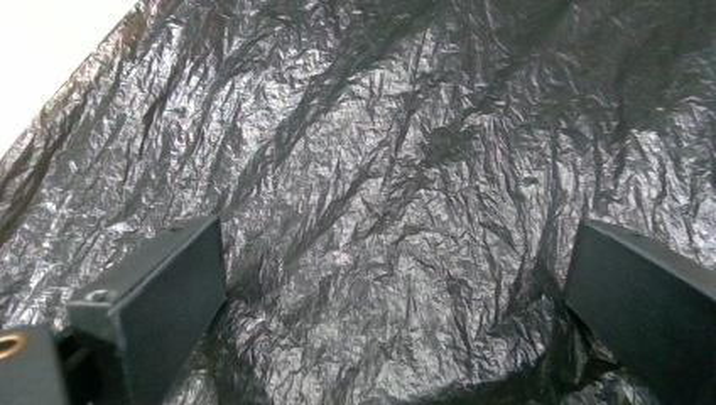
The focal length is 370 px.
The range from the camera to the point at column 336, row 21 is 160 mm.
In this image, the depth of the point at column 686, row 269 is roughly 64 mm.
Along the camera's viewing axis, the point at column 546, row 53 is 147 mm out.
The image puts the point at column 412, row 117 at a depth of 139 mm.
